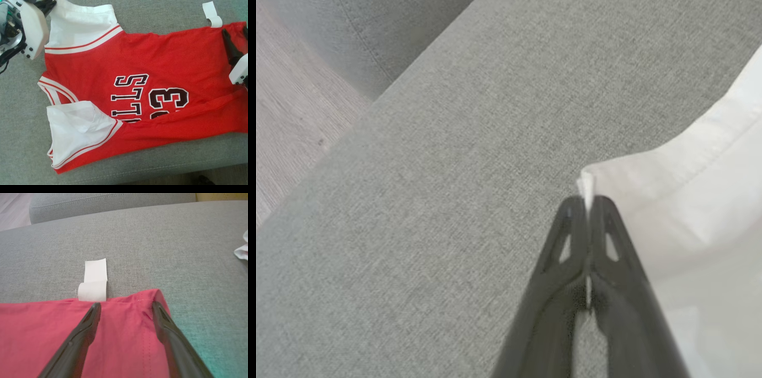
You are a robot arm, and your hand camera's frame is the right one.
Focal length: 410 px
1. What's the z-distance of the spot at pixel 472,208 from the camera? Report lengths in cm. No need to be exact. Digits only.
18
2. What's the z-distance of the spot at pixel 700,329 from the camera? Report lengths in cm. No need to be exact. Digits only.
13
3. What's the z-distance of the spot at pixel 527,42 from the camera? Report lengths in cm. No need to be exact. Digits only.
20
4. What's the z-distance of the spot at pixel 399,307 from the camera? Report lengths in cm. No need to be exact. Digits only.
18
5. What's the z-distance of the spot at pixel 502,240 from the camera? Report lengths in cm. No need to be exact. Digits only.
17
